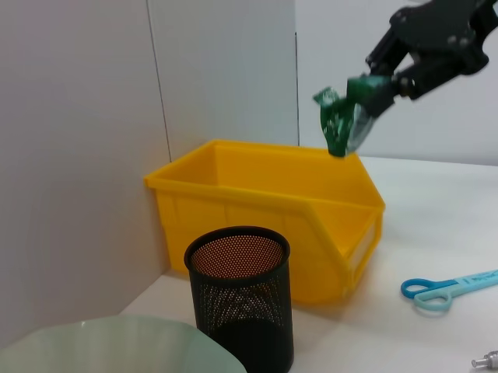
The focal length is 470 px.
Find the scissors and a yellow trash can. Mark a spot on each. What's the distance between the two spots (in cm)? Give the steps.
Scissors: pixel (448, 289), depth ≈ 45.5 cm
Yellow trash can: pixel (319, 198), depth ≈ 54.6 cm
Offset across the image ≈ 13.7 cm
Depth offset = 54.6 - 45.5 = 9.1 cm
Straight-line distance = √(offset across the image² + depth offset²) = √(13.7² + 9.1²) = 16.4 cm
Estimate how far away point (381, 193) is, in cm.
69.6
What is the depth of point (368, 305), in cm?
45.7
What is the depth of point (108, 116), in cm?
43.0
